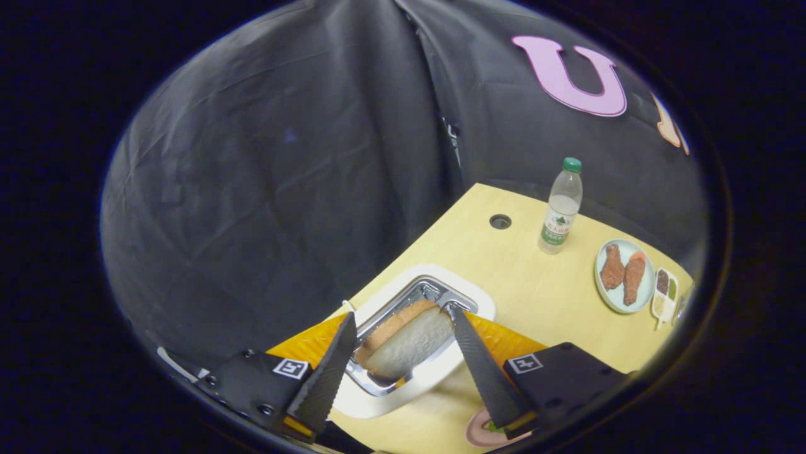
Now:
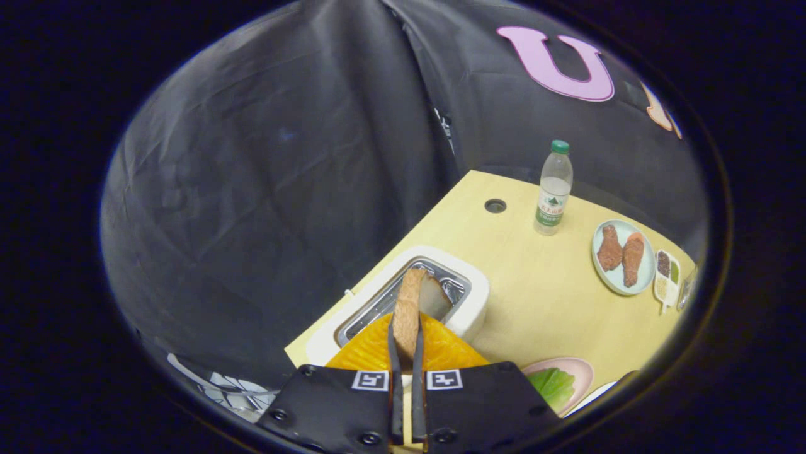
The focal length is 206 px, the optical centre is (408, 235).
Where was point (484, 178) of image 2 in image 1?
[490, 192]
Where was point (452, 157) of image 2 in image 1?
[457, 168]
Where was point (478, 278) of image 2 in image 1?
[482, 298]
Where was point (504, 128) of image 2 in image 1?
[512, 141]
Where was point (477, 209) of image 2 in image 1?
[482, 225]
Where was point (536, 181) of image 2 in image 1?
[544, 198]
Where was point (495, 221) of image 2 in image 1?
[500, 238]
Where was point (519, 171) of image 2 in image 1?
[525, 186]
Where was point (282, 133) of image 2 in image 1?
[287, 135]
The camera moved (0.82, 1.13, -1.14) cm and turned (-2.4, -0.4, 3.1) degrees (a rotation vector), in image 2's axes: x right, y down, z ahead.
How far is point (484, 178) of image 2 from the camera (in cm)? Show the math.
Same point in image 1: (490, 192)
Lens distortion: too large to triangulate
Depth by eye ≈ 58.7 cm
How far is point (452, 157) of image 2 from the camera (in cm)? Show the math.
Same point in image 1: (457, 168)
Lens distortion: too large to triangulate
Depth by eye ≈ 66.2 cm
